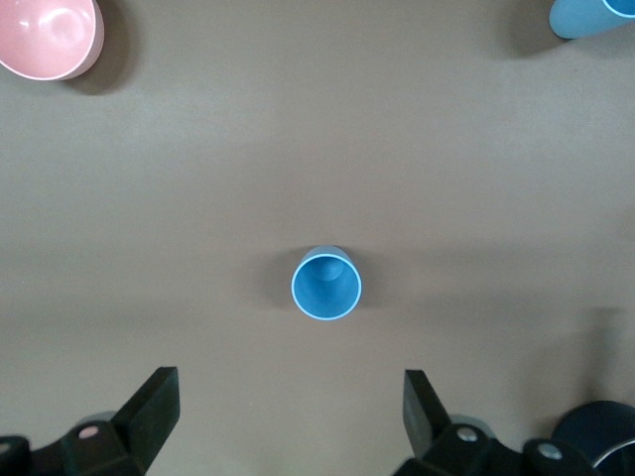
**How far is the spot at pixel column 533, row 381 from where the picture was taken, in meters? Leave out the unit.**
0.560

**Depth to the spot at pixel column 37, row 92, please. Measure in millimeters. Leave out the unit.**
492

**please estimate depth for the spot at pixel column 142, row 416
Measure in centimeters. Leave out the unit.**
11.9

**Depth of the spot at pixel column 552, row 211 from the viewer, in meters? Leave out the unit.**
0.511

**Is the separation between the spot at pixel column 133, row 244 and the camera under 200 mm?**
no

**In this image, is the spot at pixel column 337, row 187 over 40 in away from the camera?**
no

